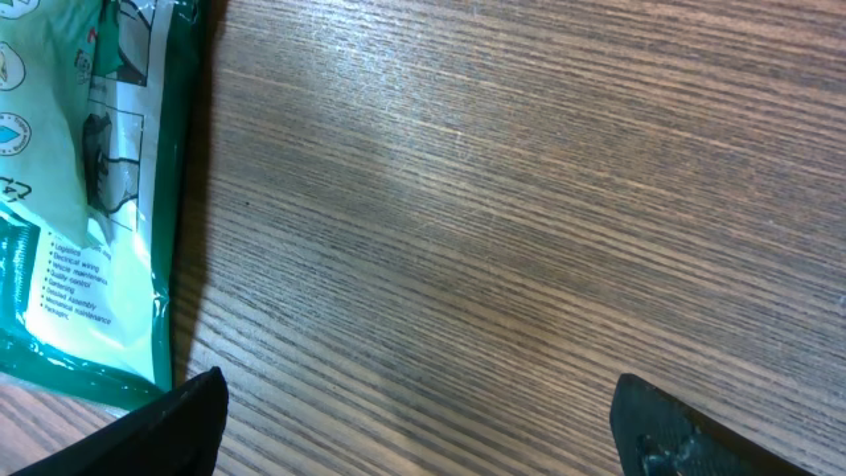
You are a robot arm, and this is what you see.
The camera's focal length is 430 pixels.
**Based on this wrist cam shot, is the teal packet located at (83, 295) left of where the TCP is now?
Options: No | Yes**
Yes

**Forward gap along the tool axis between gripper tips and the teal packet located at (83, 295)?
Options: 4.2 cm | 6.3 cm**
6.3 cm

